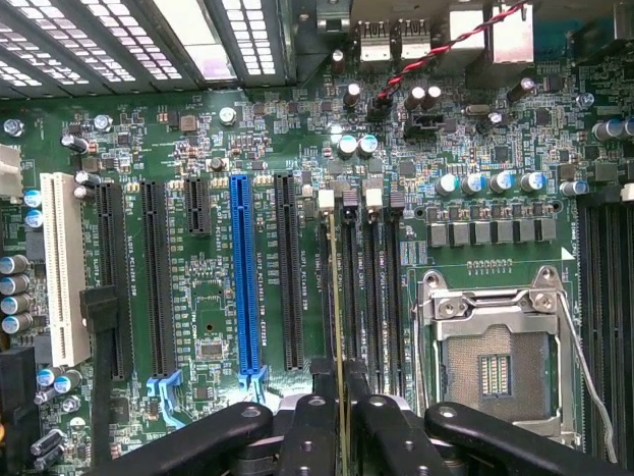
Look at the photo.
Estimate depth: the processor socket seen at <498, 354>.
190 millimeters.

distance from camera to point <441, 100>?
192 millimeters.

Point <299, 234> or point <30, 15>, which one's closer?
Point <30, 15>.

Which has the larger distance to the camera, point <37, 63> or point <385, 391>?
Point <385, 391>.

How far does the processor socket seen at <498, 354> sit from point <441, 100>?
124 millimeters.

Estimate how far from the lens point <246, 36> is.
144 millimeters.

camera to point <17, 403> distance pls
175 millimeters.

